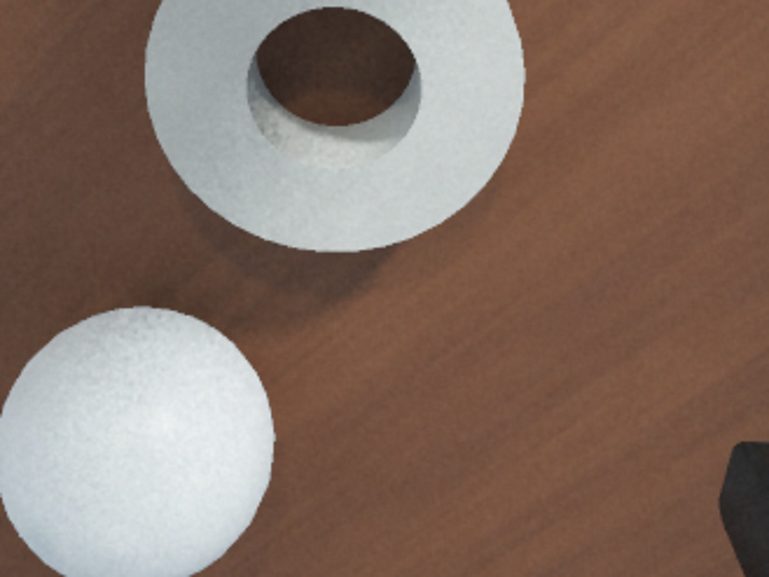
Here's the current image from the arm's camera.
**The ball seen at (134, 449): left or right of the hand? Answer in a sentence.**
Compared with the jaws, the ball seen at (134, 449) is off to the left.

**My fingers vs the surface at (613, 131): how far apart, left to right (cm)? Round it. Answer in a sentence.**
The left/right gap between the gripper fingers and the surface at (613, 131) measures 6 centimeters to the right.

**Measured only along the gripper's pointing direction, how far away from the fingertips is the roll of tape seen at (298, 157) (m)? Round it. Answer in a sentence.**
Moving straight along its axis, the tool tip reaches the level of the roll of tape seen at (298, 157) after 0.09 meters.

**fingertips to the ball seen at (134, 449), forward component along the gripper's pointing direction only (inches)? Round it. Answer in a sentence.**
Moving straight along its axis, the tool tip reaches the level of the ball seen at (134, 449) after 2 inches.

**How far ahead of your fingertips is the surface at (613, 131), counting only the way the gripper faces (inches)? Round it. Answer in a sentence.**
Along where the gripper points, the separation between its tips and the surface at (613, 131) is 4 inches.

